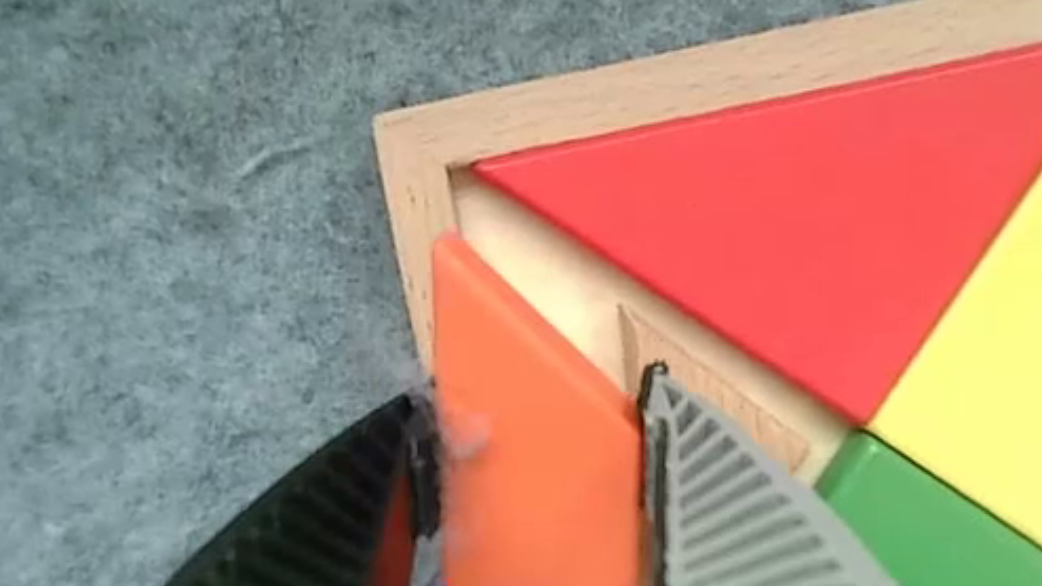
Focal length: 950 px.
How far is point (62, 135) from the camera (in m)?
0.15
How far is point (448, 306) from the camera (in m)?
0.13
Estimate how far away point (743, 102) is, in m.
0.14
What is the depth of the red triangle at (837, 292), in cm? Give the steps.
Real span ~ 4.7 cm
Endpoints: (797, 97), (864, 421)
Span in the image = sqrt((864 - 797)**2 + (421 - 97)**2) = 331 px
Depth = focal length * real span / span in the image = 950 * 4.7 / 331 = 13.5 cm
